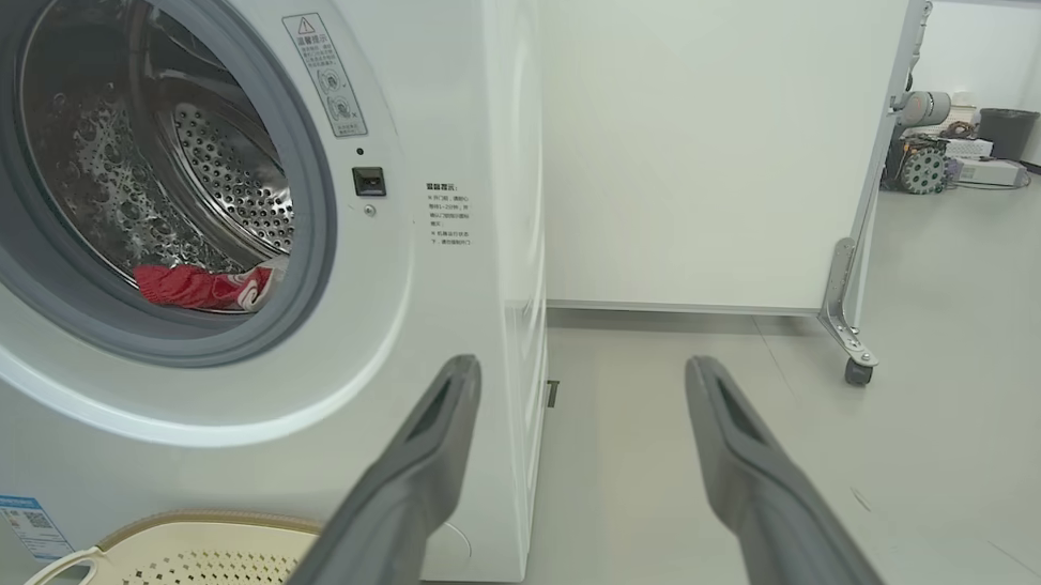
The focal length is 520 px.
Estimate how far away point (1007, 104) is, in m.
3.010
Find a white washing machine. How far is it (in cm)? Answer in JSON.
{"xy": [223, 103], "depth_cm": 67.8}
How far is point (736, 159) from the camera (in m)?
0.925
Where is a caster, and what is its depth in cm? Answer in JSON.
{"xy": [855, 373], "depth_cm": 93.8}
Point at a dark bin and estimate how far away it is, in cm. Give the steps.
Pixel: (1007, 124)
Edge pixels: (977, 130), (1029, 136)
Apparent size = sqrt((1029 - 977)**2 + (136 - 130)**2) = 52 px
Actual size ~ 29.7 cm
Distance = focal length * actual size / apparent size = 520 * 29.7 / 52 = 297.0 cm
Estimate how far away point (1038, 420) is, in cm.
84.8
